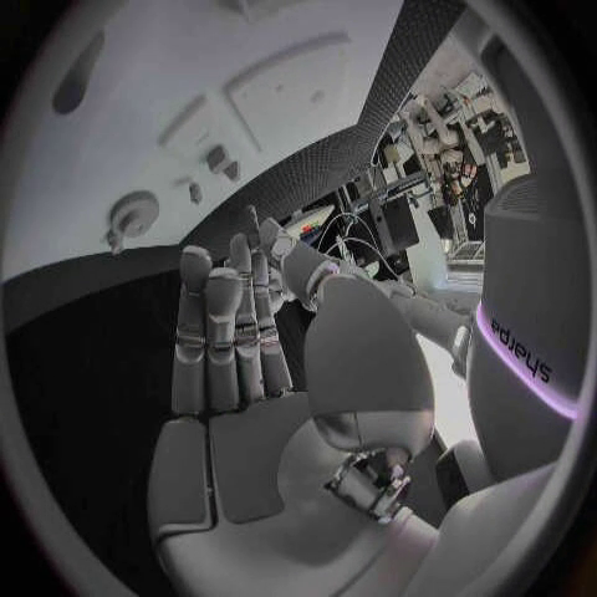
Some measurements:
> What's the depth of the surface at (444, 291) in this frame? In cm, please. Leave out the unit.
242.1
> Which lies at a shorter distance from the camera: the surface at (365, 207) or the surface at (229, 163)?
surface at (229, 163)
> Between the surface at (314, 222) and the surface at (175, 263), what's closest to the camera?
surface at (175, 263)
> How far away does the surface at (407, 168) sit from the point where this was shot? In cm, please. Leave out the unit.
102.3
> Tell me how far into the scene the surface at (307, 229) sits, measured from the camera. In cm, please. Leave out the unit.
151.8
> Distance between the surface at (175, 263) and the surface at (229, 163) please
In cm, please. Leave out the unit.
32.6
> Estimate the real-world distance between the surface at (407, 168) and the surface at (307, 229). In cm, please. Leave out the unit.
99.5
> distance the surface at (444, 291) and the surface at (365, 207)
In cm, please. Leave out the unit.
278.0
